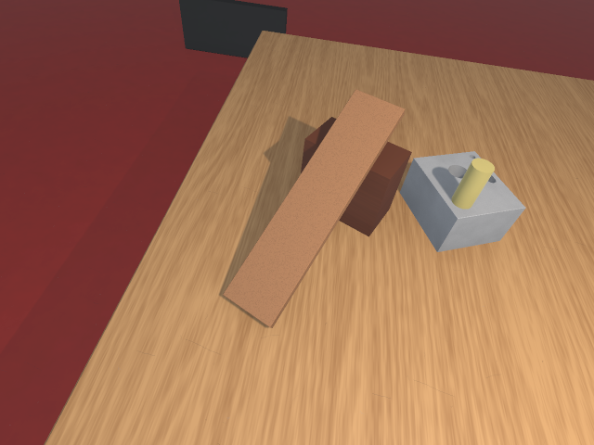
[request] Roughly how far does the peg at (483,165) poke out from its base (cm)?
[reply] Approximately 4.9 cm.
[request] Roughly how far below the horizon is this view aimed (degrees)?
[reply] Approximately 48°.
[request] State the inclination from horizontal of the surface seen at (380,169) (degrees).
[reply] Approximately 1°.
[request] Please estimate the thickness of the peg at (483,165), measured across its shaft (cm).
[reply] Approximately 2.2 cm.
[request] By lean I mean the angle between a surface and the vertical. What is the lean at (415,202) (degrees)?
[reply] Approximately 0°.
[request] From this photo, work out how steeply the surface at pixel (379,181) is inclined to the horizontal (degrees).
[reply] Approximately 90°.
